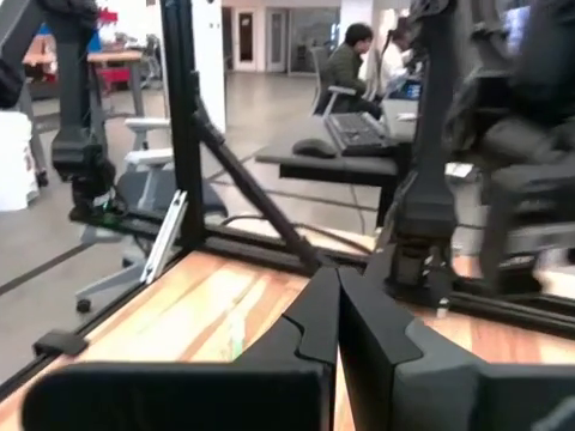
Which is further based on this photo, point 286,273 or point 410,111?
point 410,111

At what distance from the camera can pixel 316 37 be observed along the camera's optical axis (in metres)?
4.85

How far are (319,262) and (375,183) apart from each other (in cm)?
41.6

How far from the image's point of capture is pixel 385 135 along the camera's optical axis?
1065 millimetres

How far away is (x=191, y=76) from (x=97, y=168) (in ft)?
0.94

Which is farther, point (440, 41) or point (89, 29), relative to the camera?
point (89, 29)

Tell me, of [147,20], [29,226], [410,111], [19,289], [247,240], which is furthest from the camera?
[147,20]

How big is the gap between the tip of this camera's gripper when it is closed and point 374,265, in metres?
0.50

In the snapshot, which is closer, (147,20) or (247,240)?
(247,240)

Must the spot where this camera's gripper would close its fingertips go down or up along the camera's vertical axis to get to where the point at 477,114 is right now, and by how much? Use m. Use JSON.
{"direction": "up", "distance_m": 0.093}

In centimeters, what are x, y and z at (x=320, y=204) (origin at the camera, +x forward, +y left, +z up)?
(284.2, -24.5, 8.3)

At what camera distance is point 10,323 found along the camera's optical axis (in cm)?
170.3

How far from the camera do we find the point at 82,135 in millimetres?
688

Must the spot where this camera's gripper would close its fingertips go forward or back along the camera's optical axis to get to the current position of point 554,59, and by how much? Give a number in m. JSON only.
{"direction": "forward", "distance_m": 0.101}

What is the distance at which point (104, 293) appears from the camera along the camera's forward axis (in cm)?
180.8

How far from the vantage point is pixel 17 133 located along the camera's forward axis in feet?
8.50

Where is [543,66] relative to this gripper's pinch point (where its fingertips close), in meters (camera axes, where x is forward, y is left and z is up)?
(0.105, -0.131, 0.103)

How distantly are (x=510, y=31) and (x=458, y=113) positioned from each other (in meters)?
0.12

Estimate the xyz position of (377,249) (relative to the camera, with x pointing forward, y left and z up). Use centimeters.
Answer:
(63.2, -14.9, -5.6)

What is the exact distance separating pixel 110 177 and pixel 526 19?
717 mm

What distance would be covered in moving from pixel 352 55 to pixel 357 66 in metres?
0.10

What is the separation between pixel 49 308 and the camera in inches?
70.82

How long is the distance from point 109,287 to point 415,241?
1655 mm

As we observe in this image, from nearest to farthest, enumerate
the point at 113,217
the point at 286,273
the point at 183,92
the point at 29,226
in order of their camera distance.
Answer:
the point at 183,92
the point at 286,273
the point at 113,217
the point at 29,226

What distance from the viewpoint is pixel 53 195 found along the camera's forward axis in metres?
2.98

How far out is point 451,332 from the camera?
0.50 metres

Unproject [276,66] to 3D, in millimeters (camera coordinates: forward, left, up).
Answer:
(5064, 141, 1943)
